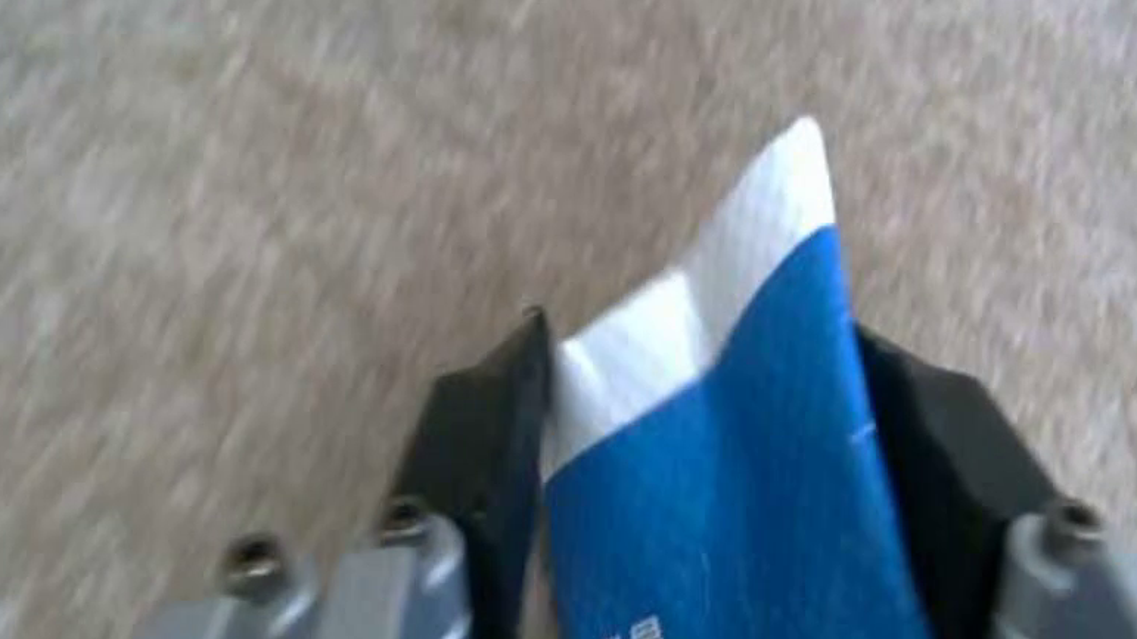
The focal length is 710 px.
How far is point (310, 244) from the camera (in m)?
0.139
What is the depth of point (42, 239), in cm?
12.7
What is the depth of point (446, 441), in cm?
9.2
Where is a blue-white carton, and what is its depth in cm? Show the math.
Location: (746, 585)
Opposite edges: (549, 559), (886, 480)
Apparent size = sqrt((886 - 549)^2 + (559 - 480)^2) = 346 px
Physical size ≈ 5.5 cm
Depth = focal length * physical size / apparent size = 710 * 5.5 / 346 = 11.3 cm
